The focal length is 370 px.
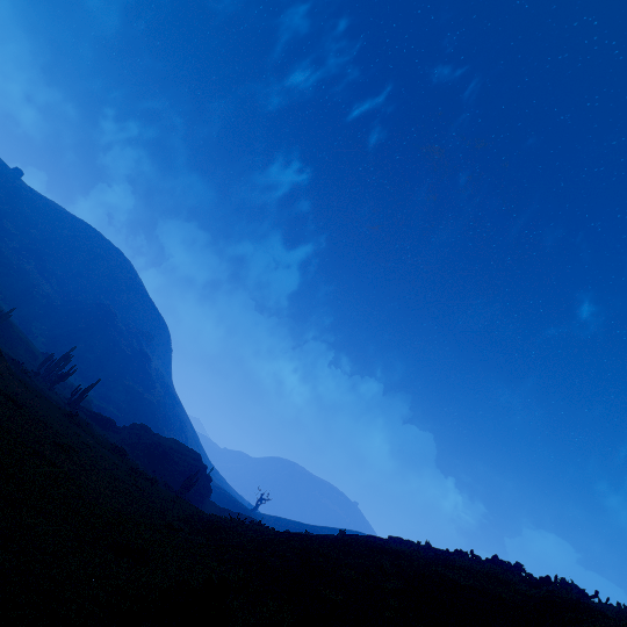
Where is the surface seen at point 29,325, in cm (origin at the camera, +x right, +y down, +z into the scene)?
(-5595, 249, 7028)

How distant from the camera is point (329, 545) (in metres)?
9.14

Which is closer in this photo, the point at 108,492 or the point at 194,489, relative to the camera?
the point at 108,492

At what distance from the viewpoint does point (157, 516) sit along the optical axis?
482 inches

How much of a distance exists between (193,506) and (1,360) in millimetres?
12565

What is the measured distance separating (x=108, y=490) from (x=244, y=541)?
4.44m

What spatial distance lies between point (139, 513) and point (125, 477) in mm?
6737

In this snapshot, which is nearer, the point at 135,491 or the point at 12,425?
the point at 12,425

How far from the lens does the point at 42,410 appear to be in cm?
1647

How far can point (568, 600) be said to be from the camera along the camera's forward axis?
4.87m

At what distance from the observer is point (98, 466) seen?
44.2 feet

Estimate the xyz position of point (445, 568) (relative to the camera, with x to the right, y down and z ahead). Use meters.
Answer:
(3.02, 5.88, 8.62)

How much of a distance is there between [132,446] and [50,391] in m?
12.6

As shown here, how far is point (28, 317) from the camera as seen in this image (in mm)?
71617

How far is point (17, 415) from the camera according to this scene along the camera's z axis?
1090cm

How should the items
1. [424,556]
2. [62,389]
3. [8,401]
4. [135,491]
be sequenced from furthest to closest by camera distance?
[62,389]
[135,491]
[8,401]
[424,556]

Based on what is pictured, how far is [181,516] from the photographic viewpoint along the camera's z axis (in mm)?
15622

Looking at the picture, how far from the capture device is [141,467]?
33.2m

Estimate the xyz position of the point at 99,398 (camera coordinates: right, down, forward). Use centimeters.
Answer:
(-4293, 1717, 7189)

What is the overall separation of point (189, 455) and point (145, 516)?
136 feet

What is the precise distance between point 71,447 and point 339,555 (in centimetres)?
1022

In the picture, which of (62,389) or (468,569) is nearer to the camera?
(468,569)

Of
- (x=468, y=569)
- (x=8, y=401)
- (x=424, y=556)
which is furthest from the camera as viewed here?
(x=8, y=401)
